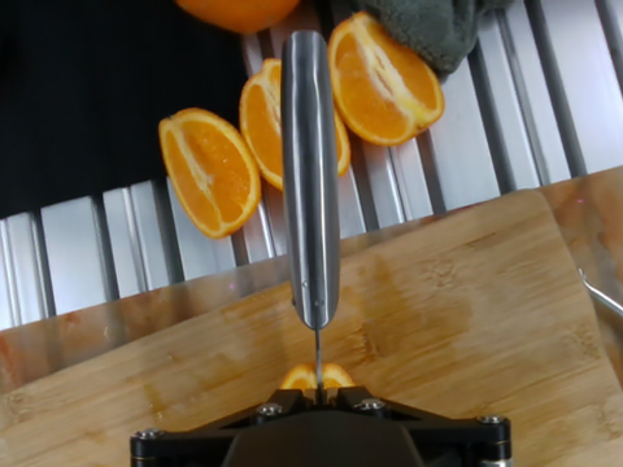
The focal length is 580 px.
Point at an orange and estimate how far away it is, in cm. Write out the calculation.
Pixel: (209, 162)
Endpoints: (182, 111), (239, 226)
Size in pixels = √((239 - 182)² + (226 - 111)²) = 128 px
Real size ≈ 7.3 cm
Depth = focal length · real size / size in pixels = 580 · 7.3 / 128 = 33.1 cm
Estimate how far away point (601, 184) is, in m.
0.336
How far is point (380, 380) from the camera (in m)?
0.317
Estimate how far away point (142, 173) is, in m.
0.359
